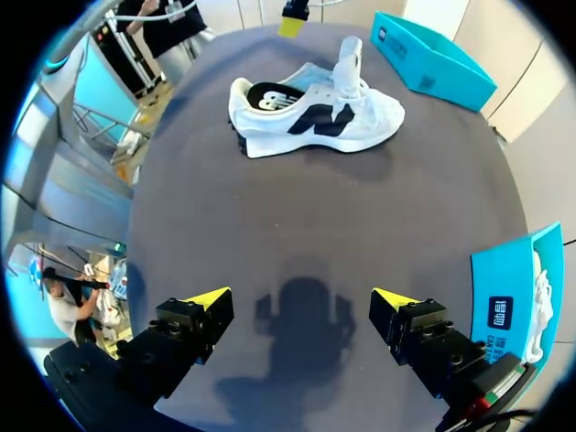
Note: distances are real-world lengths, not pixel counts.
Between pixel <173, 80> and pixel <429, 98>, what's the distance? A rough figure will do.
That's roughly 112 in.
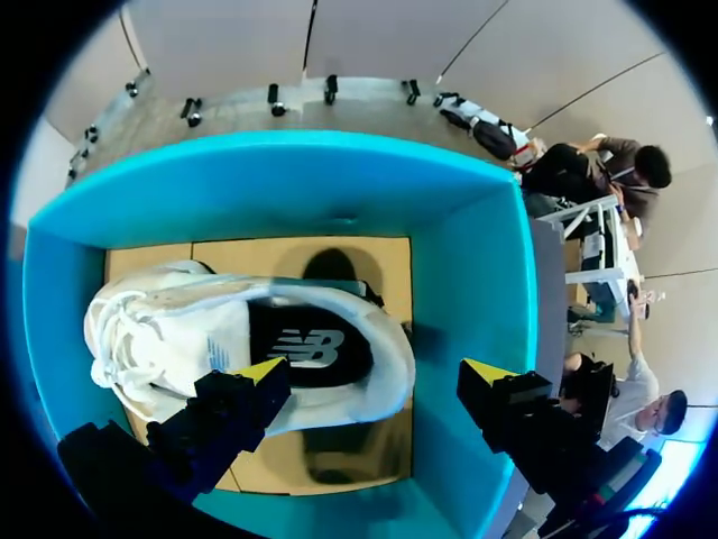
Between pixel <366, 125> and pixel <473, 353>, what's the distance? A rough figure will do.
That's roughly 50 in.
